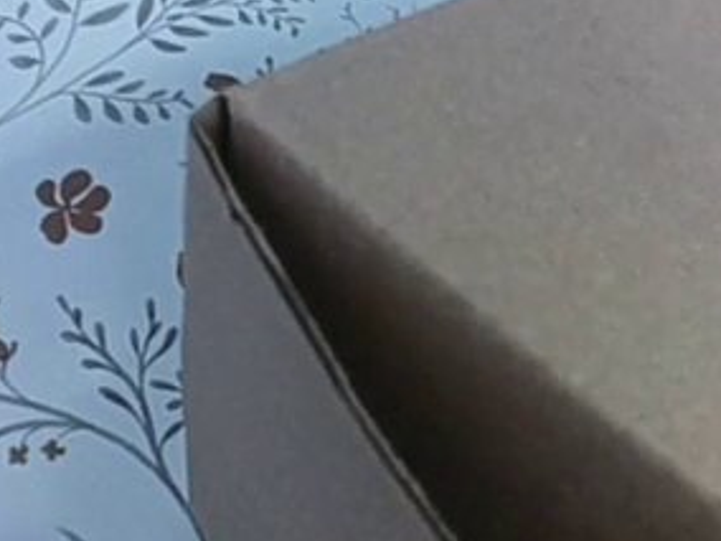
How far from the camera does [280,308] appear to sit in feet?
0.255

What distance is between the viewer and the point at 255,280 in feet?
0.264

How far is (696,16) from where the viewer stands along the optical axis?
0.310ft

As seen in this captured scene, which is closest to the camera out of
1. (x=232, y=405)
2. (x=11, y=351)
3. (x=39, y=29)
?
(x=232, y=405)

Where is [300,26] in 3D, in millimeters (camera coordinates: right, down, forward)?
(-16, -62, 215)

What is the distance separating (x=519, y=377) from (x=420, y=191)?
0.061 feet

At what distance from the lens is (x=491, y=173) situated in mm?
73

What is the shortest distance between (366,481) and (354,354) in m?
0.011

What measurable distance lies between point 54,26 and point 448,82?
0.144 metres

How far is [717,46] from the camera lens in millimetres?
90

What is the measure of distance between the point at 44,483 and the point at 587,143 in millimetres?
119

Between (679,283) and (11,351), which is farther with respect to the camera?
(11,351)

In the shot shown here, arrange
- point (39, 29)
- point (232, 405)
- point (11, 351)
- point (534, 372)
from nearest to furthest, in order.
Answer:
point (534, 372)
point (232, 405)
point (11, 351)
point (39, 29)

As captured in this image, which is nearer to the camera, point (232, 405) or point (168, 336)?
point (232, 405)

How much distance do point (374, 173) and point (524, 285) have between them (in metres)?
0.016

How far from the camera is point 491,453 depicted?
0.068 metres

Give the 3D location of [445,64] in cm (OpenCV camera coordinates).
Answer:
(0.8, -2.0, 8.4)

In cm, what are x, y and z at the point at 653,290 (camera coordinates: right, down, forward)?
(2.3, 0.2, 6.5)

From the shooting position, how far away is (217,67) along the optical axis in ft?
0.661

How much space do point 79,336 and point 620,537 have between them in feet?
0.420

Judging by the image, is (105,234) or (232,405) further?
(105,234)

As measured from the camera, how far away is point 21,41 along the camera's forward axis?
189 millimetres

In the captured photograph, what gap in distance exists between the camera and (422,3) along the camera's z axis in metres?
0.232
